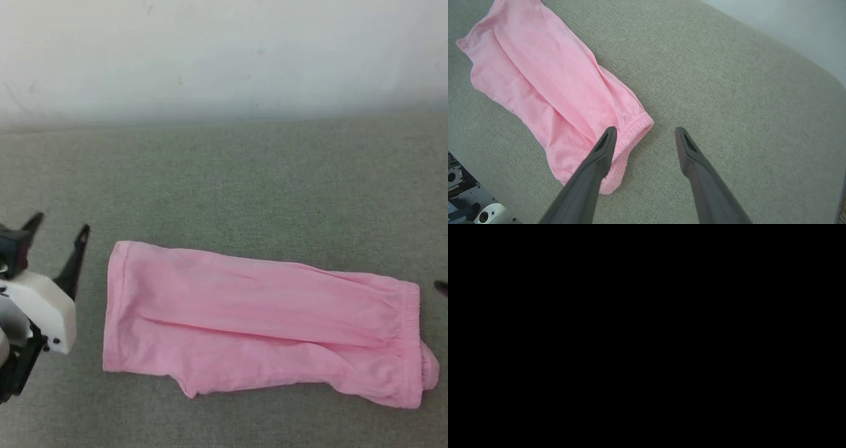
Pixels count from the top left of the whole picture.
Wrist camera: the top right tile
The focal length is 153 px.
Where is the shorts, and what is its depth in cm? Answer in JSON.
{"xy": [551, 87], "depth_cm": 21.1}
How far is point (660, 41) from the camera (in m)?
0.26
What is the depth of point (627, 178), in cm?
20.2
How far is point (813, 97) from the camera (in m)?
0.25
